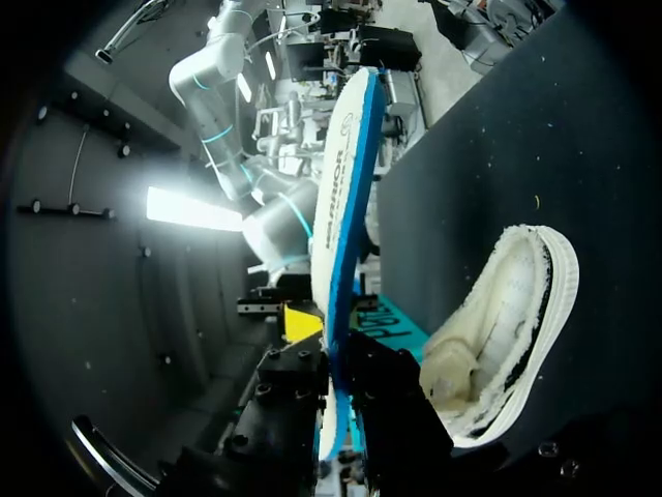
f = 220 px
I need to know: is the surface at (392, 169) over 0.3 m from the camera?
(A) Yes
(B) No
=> (A)
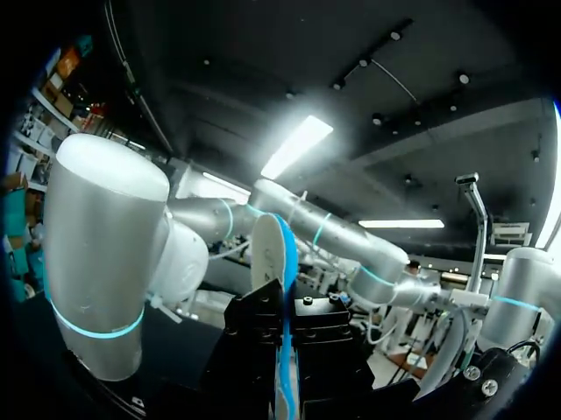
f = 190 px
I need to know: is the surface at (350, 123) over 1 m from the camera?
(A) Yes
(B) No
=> (A)
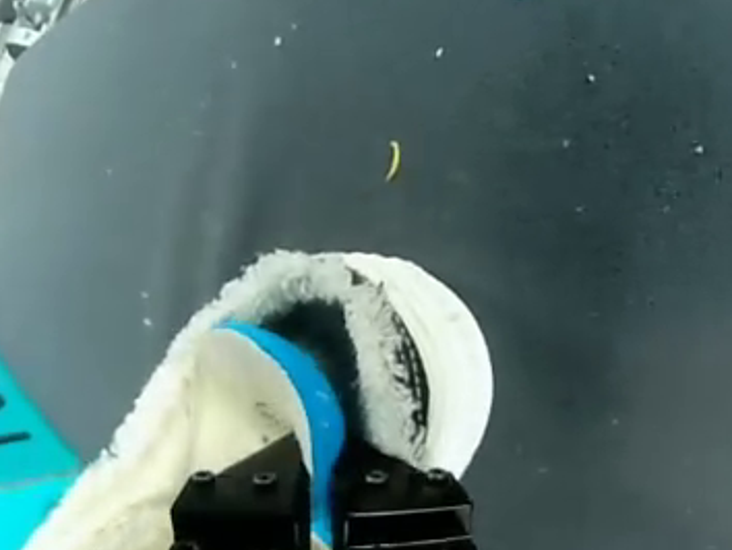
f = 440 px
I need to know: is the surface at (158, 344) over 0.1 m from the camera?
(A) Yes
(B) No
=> (A)
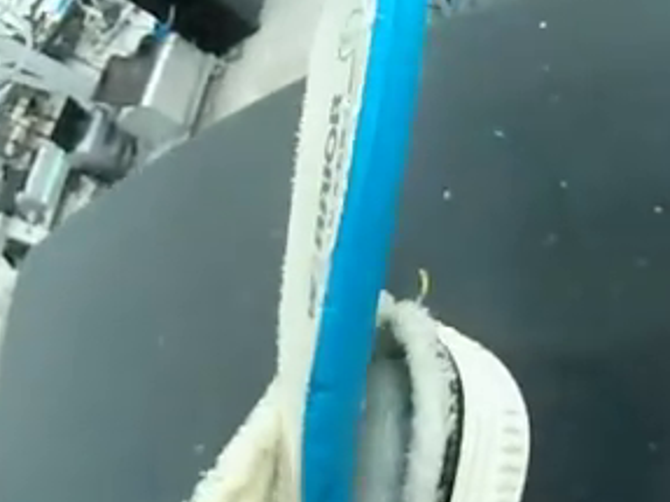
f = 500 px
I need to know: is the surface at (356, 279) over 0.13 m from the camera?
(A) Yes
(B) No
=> (B)
